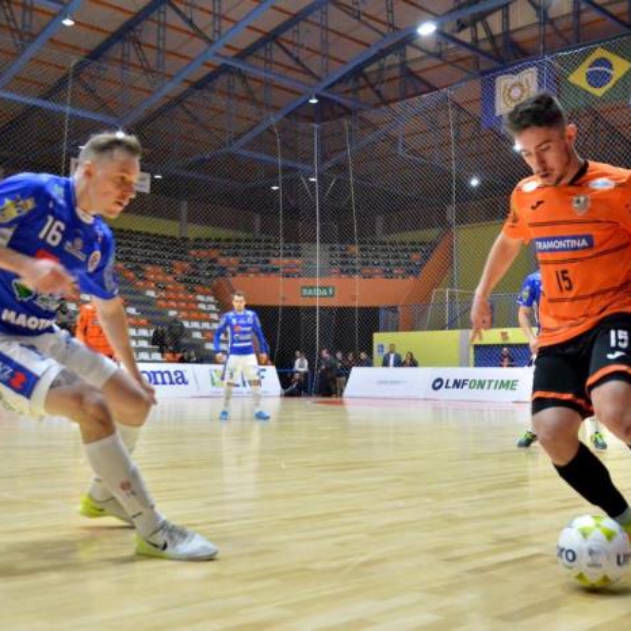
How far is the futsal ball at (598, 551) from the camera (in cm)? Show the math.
Edges: (556, 550), (630, 550)
Real size ≈ 23.7 cm
Size in pixels = 630 − 556 = 74 px
Focal length ≈ 790 px
Distance from the camera = focal length × real size ÷ size in pixels = 790 × 23.7 ÷ 74 = 253.0 cm
